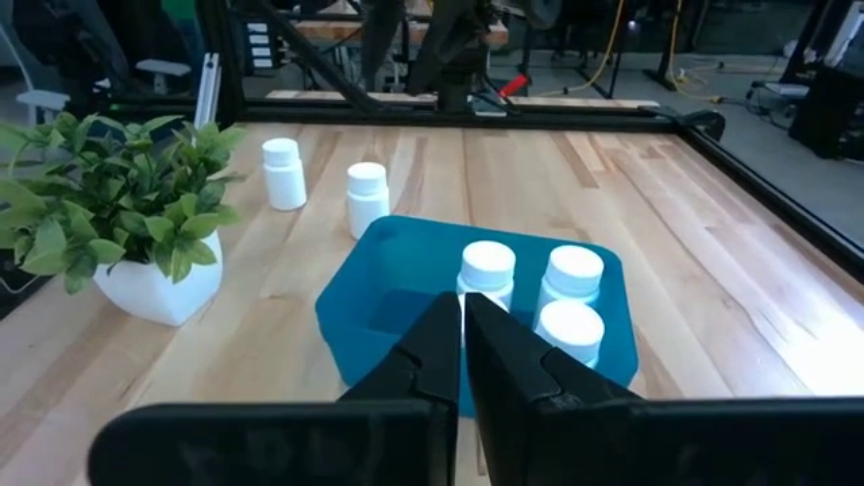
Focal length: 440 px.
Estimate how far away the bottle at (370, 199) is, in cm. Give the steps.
Physical size ≈ 3.7 cm
Edge pixels: (349, 201), (388, 198)
Size in pixels = √((388 − 349)² + (201 − 198)²) = 39 px
Distance = focal length × physical size / size in pixels = 440 × 3.7 / 39 = 41.7 cm
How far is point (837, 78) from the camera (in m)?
2.755
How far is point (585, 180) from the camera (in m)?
0.567
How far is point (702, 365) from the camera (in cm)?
31.6
